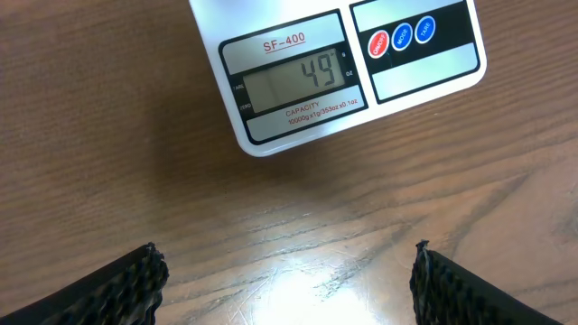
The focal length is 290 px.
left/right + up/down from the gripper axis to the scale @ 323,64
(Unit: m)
right 0.018 meters, up 0.051 meters

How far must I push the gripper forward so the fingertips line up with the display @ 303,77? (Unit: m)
roughly 0.087 meters

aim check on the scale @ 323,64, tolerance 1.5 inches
no

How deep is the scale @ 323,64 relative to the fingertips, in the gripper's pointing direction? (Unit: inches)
roughly 3.6 inches

